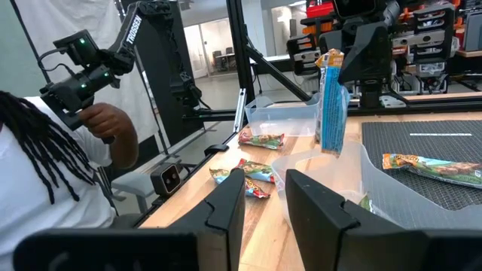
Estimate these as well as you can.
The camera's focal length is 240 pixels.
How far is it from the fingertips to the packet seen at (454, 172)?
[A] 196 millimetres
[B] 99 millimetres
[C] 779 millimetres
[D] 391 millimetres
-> D
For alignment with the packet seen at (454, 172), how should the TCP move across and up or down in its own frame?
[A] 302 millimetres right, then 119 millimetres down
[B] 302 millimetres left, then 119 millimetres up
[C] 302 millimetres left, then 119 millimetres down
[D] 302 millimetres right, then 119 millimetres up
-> A
